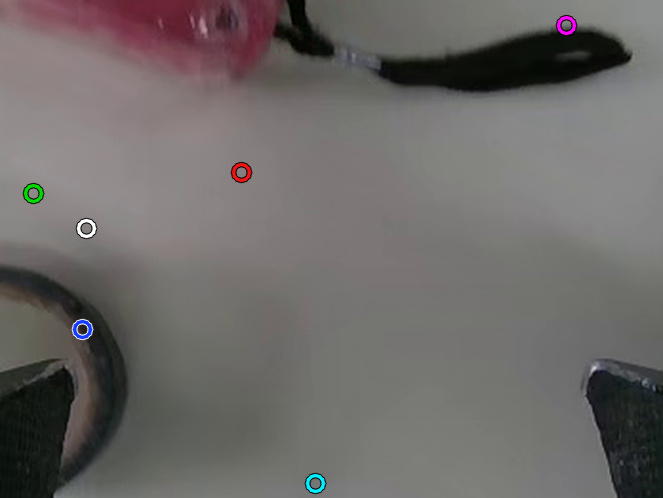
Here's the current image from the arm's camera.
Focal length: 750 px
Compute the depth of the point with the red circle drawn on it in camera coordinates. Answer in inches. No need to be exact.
5 in
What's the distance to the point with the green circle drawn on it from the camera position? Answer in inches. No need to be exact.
5 in
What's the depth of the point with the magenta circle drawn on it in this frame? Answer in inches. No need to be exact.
6 in
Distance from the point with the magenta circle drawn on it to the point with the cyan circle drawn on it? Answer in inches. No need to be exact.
4 in
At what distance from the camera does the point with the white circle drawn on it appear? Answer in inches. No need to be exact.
5 in
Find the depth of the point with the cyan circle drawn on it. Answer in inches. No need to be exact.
5 in
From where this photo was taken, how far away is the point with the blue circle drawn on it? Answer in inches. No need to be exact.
5 in
